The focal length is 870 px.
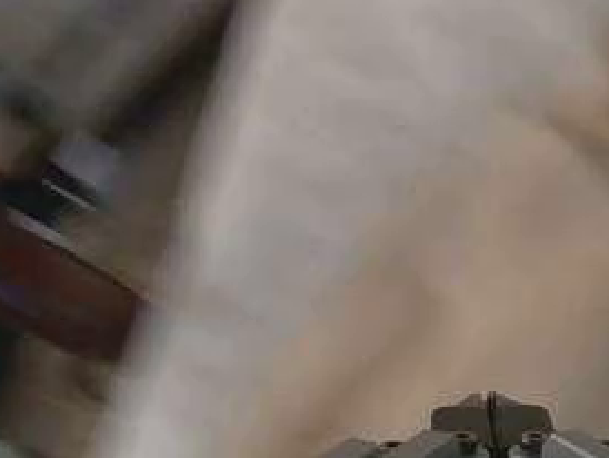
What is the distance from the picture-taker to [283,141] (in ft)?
2.690

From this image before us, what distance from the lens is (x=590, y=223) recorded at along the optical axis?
0.986 feet

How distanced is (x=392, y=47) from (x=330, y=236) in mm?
197

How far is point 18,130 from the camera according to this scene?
349.4cm

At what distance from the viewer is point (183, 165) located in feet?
10.856

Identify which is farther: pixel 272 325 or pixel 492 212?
pixel 272 325

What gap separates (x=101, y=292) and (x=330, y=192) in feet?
1.302

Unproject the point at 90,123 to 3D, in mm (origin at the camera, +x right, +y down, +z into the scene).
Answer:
(-856, -431, 3720)

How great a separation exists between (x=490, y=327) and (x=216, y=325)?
1.289 ft

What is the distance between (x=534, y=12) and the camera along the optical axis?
594mm

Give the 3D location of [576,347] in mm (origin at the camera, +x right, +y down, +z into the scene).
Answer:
(97, 43, 302)

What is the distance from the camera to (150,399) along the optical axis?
717 millimetres

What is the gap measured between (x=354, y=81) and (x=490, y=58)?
0.184m

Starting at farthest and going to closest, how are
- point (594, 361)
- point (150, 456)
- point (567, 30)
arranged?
point (150, 456) > point (567, 30) > point (594, 361)

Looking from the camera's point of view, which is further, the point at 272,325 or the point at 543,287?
the point at 272,325

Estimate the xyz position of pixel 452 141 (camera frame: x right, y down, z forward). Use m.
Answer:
(0.101, -0.060, 0.586)

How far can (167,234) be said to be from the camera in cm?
297.4

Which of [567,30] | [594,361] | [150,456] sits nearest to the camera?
[594,361]

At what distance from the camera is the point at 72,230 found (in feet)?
12.260

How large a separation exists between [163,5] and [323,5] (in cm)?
251.2

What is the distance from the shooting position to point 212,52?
12.644ft

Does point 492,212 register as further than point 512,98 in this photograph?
No

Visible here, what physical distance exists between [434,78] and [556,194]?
365 mm
